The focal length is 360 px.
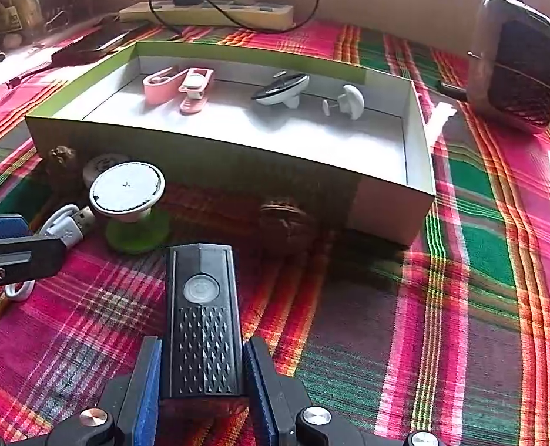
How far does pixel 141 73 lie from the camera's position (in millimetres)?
304

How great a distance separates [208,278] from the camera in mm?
125

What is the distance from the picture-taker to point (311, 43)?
0.409 metres

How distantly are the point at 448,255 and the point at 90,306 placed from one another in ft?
0.584

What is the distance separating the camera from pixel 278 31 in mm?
439

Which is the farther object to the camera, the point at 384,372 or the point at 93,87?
the point at 93,87

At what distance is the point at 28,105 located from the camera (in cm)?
27.1

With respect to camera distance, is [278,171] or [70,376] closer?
[70,376]

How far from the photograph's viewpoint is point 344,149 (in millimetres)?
235

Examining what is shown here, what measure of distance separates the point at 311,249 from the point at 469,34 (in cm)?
52.5

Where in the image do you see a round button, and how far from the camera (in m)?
[201, 289], 0.121 m

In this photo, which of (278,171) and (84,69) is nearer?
(278,171)

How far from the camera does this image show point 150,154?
7.24 inches

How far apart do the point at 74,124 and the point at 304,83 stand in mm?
160

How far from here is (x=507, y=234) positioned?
199mm

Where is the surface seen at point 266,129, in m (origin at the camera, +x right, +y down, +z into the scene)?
(-0.004, -0.064, 0.243)

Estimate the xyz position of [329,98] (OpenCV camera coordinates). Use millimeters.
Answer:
(47, -101, 282)

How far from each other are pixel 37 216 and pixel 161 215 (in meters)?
0.076

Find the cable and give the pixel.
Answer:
(70, 219)
